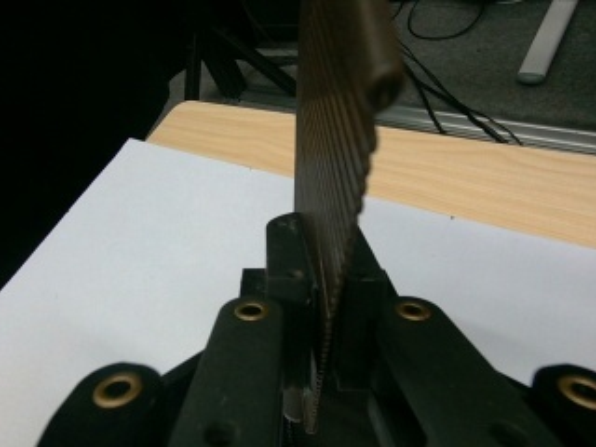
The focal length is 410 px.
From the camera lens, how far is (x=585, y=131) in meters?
1.061

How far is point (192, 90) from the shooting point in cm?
141.3

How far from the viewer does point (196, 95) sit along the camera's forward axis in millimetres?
1426

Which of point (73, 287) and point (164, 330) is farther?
point (73, 287)

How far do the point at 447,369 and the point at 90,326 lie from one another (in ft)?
1.223

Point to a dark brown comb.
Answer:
(336,140)

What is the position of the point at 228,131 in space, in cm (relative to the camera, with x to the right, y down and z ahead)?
(-8.6, -11.3, 49.0)

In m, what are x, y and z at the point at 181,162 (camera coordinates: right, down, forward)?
(-0.132, -0.069, 0.451)

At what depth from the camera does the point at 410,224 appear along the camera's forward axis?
32.5 cm

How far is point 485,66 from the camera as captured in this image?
128.6 centimetres

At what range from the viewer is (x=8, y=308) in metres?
0.402

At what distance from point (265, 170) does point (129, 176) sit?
6.54 inches

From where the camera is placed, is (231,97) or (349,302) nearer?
(349,302)

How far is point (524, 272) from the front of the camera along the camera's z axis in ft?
0.915

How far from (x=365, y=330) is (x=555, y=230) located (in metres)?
0.292

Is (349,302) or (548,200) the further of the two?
(548,200)

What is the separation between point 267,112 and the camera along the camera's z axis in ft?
1.604

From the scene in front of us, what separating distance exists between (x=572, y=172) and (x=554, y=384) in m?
0.333
